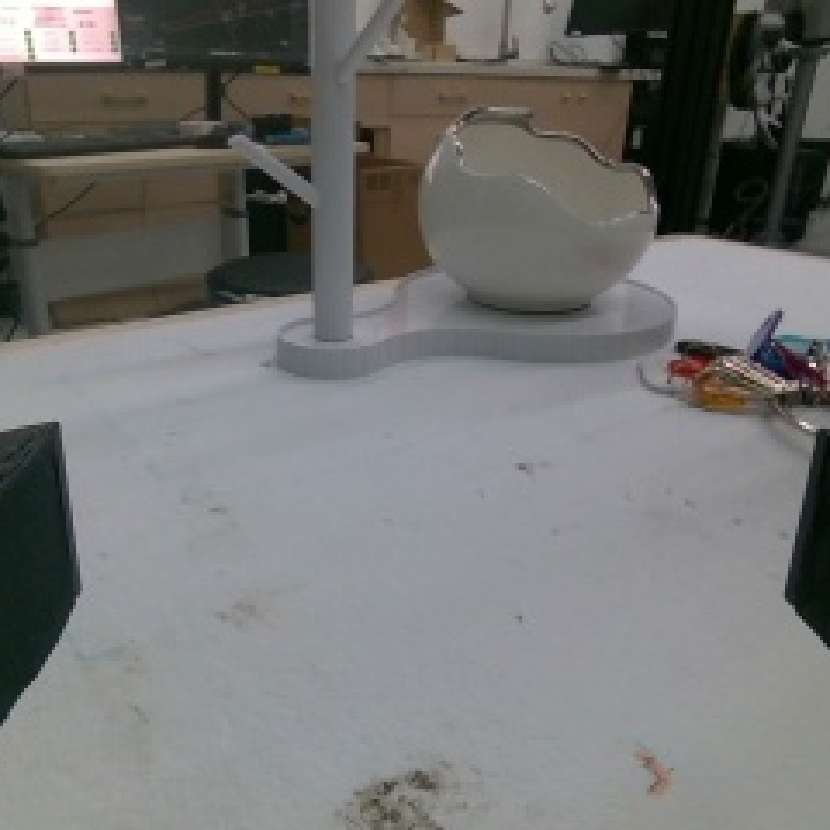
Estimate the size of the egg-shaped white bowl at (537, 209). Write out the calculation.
Real span ≈ 12.6 cm
Edge pixels: (425, 170), (631, 269)
Span in the image = √((631 - 425)² + (269 - 170)²) = 229 px
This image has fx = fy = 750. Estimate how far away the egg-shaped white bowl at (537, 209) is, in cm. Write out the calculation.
Distance = focal length × real span / span in the image = 750 × 12.6 / 229 = 41.3 cm
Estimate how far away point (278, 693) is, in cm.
17.5
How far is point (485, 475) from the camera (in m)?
0.277
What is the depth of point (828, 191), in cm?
442.1
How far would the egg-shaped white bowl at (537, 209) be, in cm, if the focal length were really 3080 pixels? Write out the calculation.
Distance = focal length × real span / span in the image = 3080 × 12.6 / 229 = 169.5 cm
